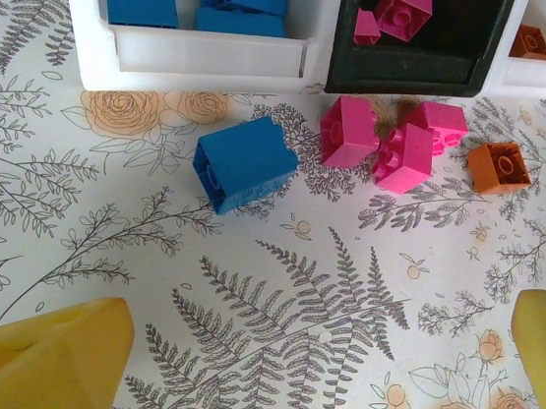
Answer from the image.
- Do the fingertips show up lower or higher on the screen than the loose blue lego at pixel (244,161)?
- lower
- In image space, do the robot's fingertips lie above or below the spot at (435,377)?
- above
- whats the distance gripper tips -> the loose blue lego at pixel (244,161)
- 0.103 m
